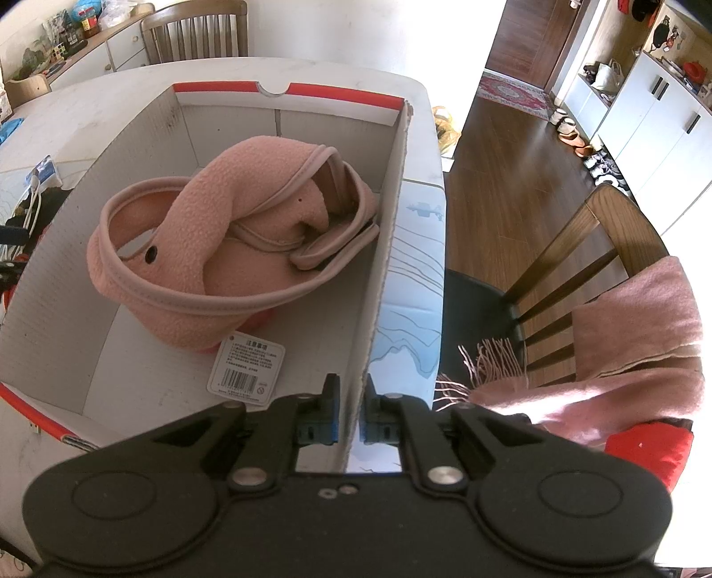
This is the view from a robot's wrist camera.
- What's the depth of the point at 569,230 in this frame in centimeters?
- 46.3 cm.
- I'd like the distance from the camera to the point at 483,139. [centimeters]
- 163.9 cm.
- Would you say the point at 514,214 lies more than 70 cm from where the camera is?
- Yep.
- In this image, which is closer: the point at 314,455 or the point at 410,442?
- The point at 410,442.
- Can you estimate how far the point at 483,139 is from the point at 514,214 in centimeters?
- 59.5 cm.
